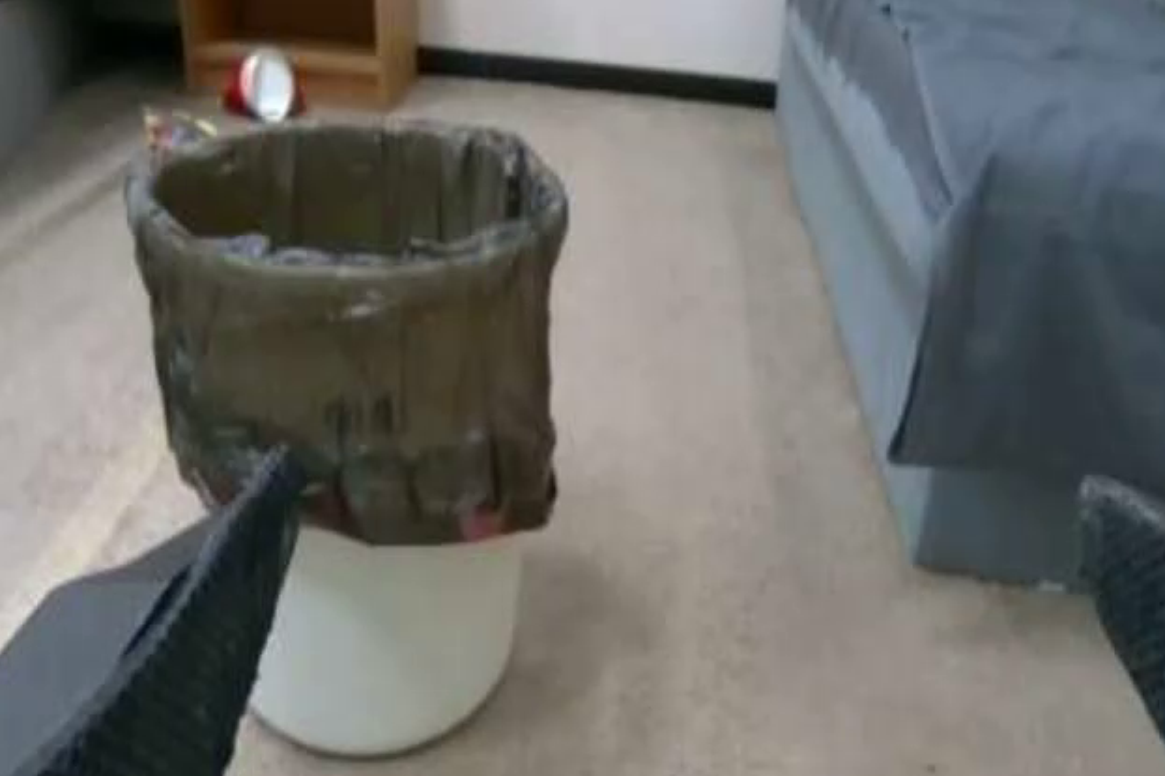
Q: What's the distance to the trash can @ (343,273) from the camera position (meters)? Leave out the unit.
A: 0.454
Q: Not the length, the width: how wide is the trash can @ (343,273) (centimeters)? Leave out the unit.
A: 21.2
